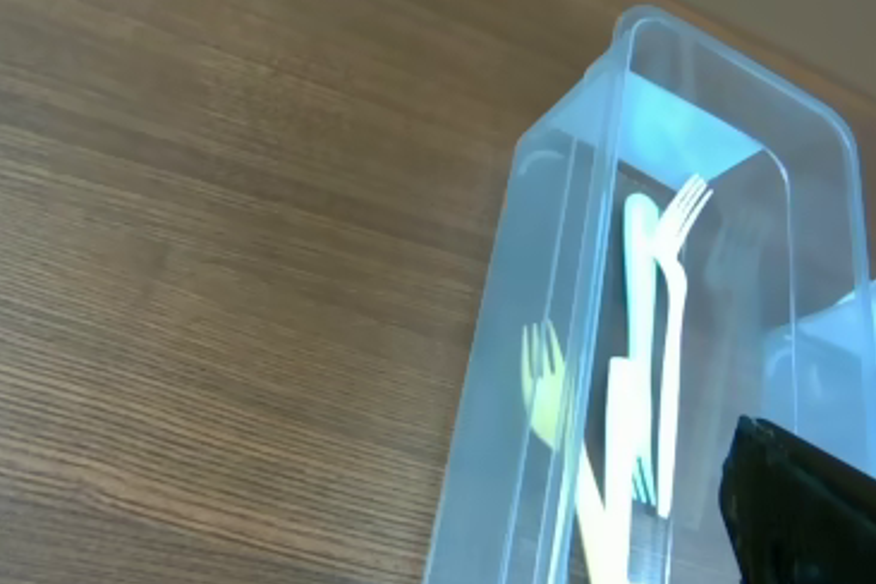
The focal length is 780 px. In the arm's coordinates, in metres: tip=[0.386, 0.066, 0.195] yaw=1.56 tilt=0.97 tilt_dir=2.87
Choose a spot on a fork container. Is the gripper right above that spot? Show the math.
Fork container: at (676, 111)
Where the gripper would land: (137, 531)
Gap right in the image ~ 0.219 m
Gap up in the image ~ 0.188 m
Image right, in the arm's axes = (cos(yaw), sin(yaw)) = (cos(1.56), sin(1.56)) = (0.011, 1.000)
Image up, in the arm's axes = (-sin(yaw), cos(yaw)) = (-1.000, 0.011)
Move = gap right * image right + gap up * image up = 0.219 * (0.011, 1.000) + 0.188 * (-1.000, 0.011) = (-0.186, 0.221) m
Goal = tip + move = (0.386, 0.066) + (-0.186, 0.221) = (0.200, 0.287) m
Length of the move = sqrt((-0.186)**2 + 0.221**2) = 0.289 m
Lined up (within 0.02 m)? 0.289 >= 0.02, so no
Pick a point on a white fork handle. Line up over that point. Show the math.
White fork handle: at (676, 283)
Where the gripper would land: (137, 531)
Gap right in the image ~ 0.253 m
Gap up in the image ~ 0.124 m
Image right, in the arm's axes = (cos(yaw), sin(yaw)) = (cos(1.56), sin(1.56)) = (0.011, 1.000)
Image up, in the arm's axes = (-sin(yaw), cos(yaw)) = (-1.000, 0.011)
Move = gap right * image right + gap up * image up = 0.253 * (0.011, 1.000) + 0.124 * (-1.000, 0.011) = (-0.121, 0.254) m
Goal = tip + move = (0.386, 0.066) + (-0.121, 0.254) = (0.265, 0.320) m
Length of the move = sqrt((-0.121)**2 + 0.254**2) = 0.281 m
Lined up to begin with (within 0.02 m)? 0.281 >= 0.02, so no
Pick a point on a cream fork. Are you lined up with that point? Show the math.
Cream fork: at (680, 211)
Where the gripper would land: (137, 531)
Gap right in the image ~ 0.257 m
Gap up in the image ~ 0.162 m
Image right, in the arm's axes = (cos(yaw), sin(yaw)) = (cos(1.56), sin(1.56)) = (0.011, 1.000)
Image up, in the arm's axes = (-sin(yaw), cos(yaw)) = (-1.000, 0.011)
Move = gap right * image right + gap up * image up = 0.257 * (0.011, 1.000) + 0.162 * (-1.000, 0.011) = (-0.159, 0.259) m
Goal = tip + move = (0.386, 0.066) + (-0.159, 0.259) = (0.227, 0.325) m
Length of the move = sqrt((-0.159)**2 + 0.259**2) = 0.304 m
Lined up (within 0.02 m)? 0.304 >= 0.02, so no
